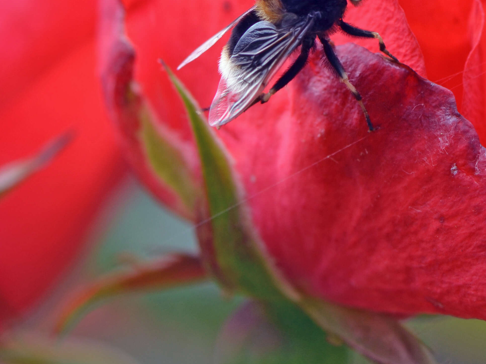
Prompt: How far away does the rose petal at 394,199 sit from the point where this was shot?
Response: Approximately 7.0 cm.

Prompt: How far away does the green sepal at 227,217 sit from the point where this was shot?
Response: Approximately 7.6 cm.

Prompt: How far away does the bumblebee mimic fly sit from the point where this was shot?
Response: Approximately 7.6 cm.

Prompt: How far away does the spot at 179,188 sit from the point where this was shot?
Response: Approximately 8.4 cm.

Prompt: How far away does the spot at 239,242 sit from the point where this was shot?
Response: Approximately 7.7 cm.

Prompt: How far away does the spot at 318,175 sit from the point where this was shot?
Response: Approximately 7.3 cm.

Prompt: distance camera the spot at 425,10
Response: Approximately 7.3 cm.

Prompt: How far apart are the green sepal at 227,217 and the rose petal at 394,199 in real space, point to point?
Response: Approximately 1.3 cm.

